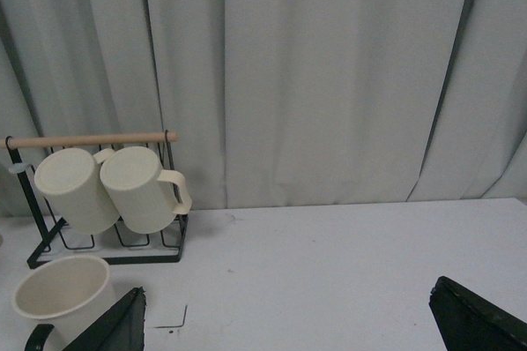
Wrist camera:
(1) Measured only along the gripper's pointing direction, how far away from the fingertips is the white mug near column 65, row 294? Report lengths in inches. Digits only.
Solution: 9
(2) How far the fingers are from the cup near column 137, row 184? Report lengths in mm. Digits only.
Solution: 347
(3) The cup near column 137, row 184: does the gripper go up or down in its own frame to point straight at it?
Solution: down
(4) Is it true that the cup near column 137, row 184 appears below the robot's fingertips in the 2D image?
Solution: no
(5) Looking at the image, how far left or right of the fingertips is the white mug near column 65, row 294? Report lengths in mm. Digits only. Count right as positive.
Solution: -216
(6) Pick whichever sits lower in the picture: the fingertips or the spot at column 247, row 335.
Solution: the spot at column 247, row 335
